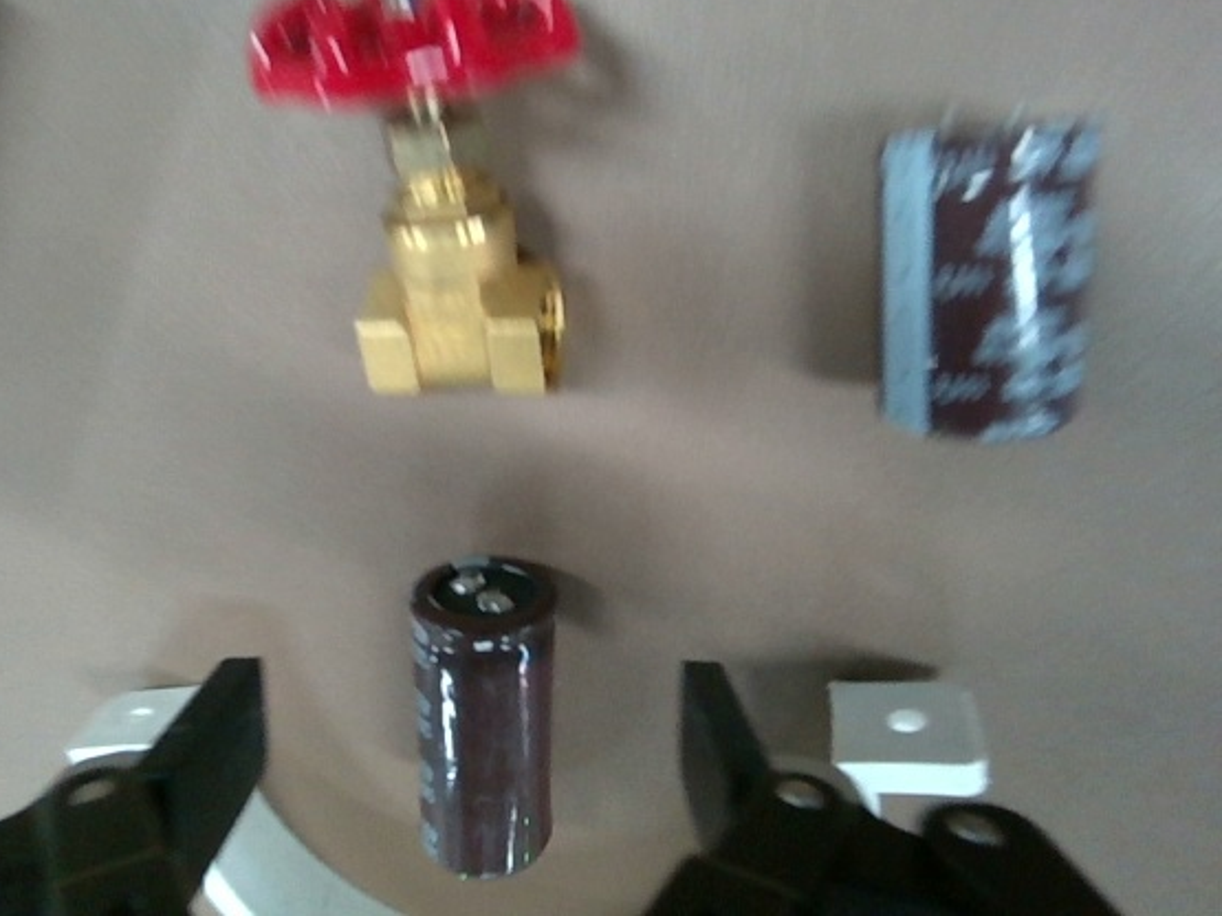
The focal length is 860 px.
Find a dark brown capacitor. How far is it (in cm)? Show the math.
Location: (481, 608)
Opposite edges: (419, 717), (549, 717)
Span in pixels = 549 - 419 = 130 px
Actual span ~ 2.7 cm
Distance = focal length * actual span / span in pixels = 860 * 2.7 / 130 = 17.9 cm
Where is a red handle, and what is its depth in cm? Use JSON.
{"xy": [470, 34], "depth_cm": 11.6}
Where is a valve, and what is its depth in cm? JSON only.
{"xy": [465, 311], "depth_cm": 14.9}
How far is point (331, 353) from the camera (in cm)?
18.4
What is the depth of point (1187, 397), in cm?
14.8
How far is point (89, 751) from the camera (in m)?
0.200
